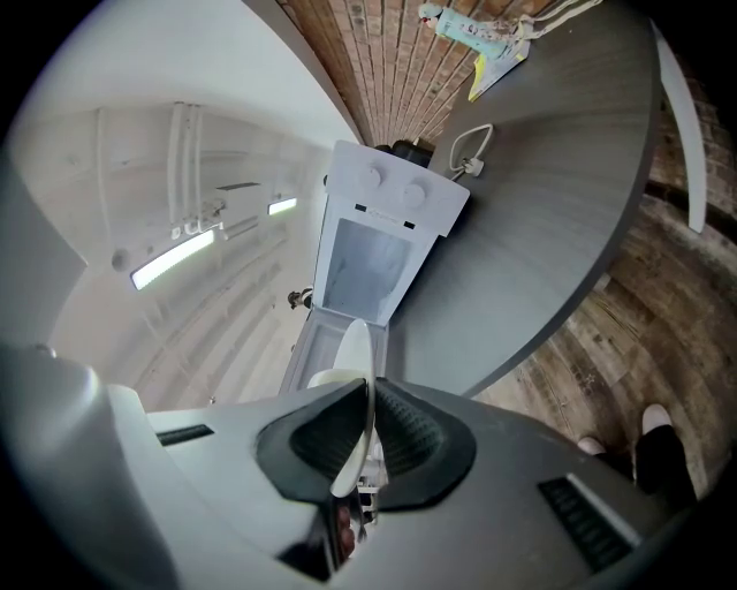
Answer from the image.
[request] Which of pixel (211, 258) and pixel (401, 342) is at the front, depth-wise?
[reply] Pixel (401, 342).
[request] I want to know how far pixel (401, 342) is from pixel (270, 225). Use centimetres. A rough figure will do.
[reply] About 509cm.
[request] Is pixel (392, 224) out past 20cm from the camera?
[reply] Yes.
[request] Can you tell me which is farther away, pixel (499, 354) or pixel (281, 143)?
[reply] Pixel (281, 143).
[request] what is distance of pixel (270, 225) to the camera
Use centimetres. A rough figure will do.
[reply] About 414cm.
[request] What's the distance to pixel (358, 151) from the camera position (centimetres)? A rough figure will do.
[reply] About 23cm.
